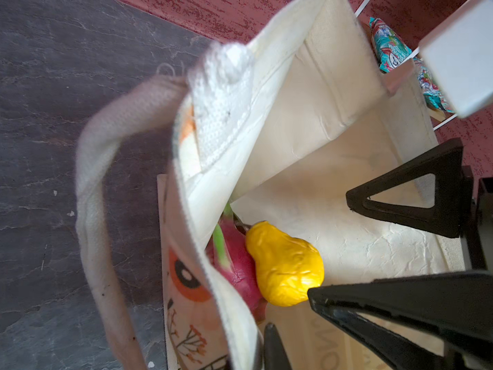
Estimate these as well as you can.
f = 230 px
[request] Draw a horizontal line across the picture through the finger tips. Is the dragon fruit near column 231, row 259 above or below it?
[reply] Above.
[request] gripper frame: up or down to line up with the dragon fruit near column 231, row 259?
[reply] Down.
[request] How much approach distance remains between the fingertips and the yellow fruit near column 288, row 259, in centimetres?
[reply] Approximately 10.7 cm.
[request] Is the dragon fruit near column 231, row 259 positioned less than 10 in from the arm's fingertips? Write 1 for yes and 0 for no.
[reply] 1
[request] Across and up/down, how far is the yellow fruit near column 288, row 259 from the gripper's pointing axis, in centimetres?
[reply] 3.1 cm right / 5.0 cm down.
